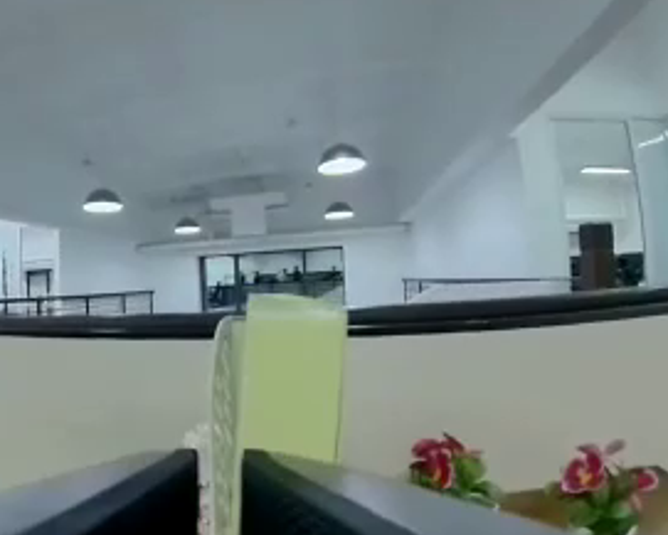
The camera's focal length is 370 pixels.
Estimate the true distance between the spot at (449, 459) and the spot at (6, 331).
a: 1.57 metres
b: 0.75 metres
b
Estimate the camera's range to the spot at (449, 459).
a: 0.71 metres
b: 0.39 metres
b
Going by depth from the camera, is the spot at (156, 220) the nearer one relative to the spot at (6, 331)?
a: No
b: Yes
a
